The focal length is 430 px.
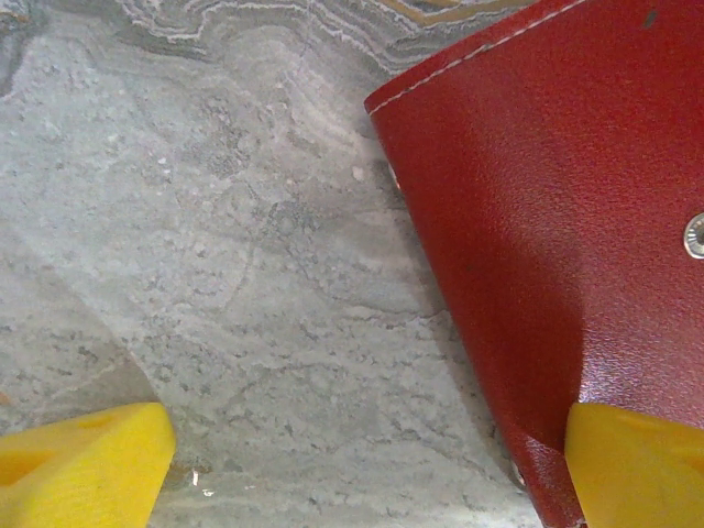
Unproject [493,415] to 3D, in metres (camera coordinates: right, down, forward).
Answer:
(0.029, 0.033, 0.093)

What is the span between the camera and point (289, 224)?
9.3 cm

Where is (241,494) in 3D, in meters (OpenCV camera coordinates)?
(-0.026, 0.052, 0.096)

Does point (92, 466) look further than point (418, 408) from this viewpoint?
No

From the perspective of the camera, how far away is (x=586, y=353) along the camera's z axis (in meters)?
0.083

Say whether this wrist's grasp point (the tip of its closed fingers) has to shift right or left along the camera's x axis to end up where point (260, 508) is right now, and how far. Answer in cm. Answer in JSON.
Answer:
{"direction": "left", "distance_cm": 2.3}

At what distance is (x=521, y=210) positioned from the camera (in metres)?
0.079

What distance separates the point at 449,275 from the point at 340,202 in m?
0.028

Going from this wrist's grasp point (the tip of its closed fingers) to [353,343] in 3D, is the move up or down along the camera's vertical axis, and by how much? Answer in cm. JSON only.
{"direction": "up", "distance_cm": 1.7}

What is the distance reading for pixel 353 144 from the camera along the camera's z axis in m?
0.094

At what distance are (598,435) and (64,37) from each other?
130 mm

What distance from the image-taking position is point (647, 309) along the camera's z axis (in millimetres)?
81

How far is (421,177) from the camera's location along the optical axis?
0.080m

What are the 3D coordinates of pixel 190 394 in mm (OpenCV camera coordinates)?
(-36, 28, 93)

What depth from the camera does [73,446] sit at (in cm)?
7.0

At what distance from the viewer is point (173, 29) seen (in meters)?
0.088

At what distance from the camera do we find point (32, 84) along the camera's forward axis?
8.6cm

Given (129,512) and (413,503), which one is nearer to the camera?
(129,512)

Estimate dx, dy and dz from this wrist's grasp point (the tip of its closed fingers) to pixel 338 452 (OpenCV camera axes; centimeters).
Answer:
(-0.6, 0.8, 0.5)

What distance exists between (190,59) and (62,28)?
1.00 inches

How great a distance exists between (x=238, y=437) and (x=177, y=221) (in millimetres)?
49

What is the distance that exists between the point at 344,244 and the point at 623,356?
0.196 ft

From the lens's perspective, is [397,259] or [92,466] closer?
[92,466]

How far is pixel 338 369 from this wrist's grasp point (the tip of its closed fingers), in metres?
0.013
